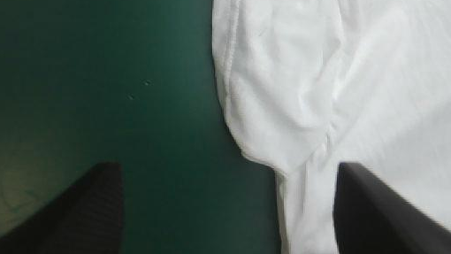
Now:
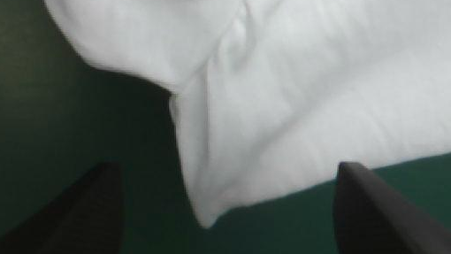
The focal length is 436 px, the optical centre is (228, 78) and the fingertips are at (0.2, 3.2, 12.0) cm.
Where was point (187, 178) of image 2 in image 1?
[287, 228]
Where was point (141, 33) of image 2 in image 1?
[276, 144]
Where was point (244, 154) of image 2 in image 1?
[318, 219]
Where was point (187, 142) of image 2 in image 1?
[290, 206]
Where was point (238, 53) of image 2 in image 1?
[321, 160]
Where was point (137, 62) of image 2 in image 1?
[272, 158]
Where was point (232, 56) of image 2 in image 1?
[319, 161]
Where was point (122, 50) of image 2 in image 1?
[266, 151]
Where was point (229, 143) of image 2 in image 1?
[312, 210]
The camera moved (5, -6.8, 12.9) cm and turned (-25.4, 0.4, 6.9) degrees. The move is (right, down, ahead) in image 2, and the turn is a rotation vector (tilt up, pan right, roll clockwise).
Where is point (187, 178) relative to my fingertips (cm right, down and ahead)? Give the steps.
In image 1: (287, 228)
Lens distortion: small
With the camera's turn undone = (287, 228) rotated by (25.4, -0.4, -6.9) degrees = (287, 22)
Disparity in y = 22 - 178 = -156 px
Pixels from centre = 22 - 78 = -56 px
Depth = (focal length × move down - pixels from centre × move ahead) / disparity = (436 × (-6.8) - (-56) × 12.9) / (-156) = (-2964.8 - (-722.4)) / (-156) = -2242.4 / (-156) = 14.4 cm
Right of the camera = (x - centre x) × depth / focal length = (187 - 228) × 14.4 / 436 = -1.4 cm
Down from the camera = (y - centre y) × depth / focal length = (178 - 78) × 14.4 / 436 = 3.3 cm
From the fingertips = (right, down, depth) - fingertips = (-1.4, 3.3, 14.4) - (0.2, 3.2, 12.0) = (-1.6, 0.1, 2.4) cm
Between the fingers? no
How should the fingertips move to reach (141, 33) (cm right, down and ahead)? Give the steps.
In image 1: (276, 144)
Lens distortion: small
With the camera's turn undone = (276, 144) rotated by (25.4, -0.4, -6.9) degrees = (270, -60)
Disparity in x = 270 - 141 = 129 px
Pixels from centre = 270 - 228 = 42 px
Depth = (focal length × move right - pixels from centre × move ahead) / disparity = (436 × 5 - 42 × 12.9) / 129 = (2180 - 541.8) / 129 = 1638.2 / 129 = 12.7 cm
Right of the camera = (x - centre x) × depth / focal length = (141 - 228) × 12.7 / 436 = -2.5 cm
Down from the camera = (y - centre y) × depth / focal length = (33 - 78) × 12.7 / 436 = -1.3 cm
From the fingertips = (right, down, depth) - fingertips = (-2.5, -1.3, 12.7) - (0.2, 3.2, 12.0) = (-2.7, -4.5, 0.7) cm
Between the fingers? no
